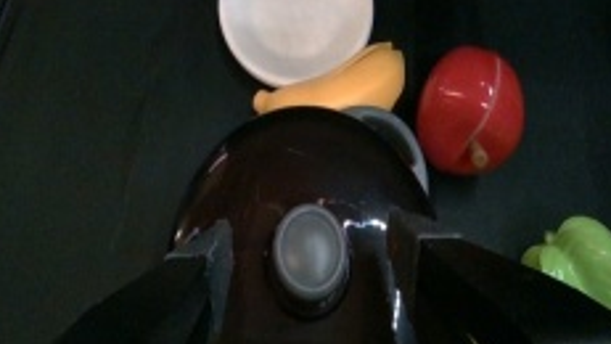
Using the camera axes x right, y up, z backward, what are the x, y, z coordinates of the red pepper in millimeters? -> (92, 29, -211)
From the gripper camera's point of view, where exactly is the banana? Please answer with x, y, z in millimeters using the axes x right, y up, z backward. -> (25, 39, -234)
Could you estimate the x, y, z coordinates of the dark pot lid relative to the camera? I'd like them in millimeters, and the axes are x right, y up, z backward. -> (5, -25, -127)
